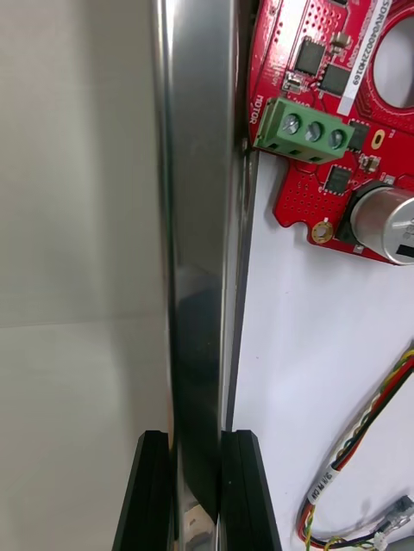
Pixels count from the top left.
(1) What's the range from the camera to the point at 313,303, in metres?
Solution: 0.140 metres
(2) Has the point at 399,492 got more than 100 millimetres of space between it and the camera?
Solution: Yes
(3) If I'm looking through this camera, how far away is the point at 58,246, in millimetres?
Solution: 120 millimetres
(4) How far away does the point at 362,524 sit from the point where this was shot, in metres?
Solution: 0.218 metres
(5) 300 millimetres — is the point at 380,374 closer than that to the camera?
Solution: Yes
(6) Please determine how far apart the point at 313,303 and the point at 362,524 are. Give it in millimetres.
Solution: 179 millimetres
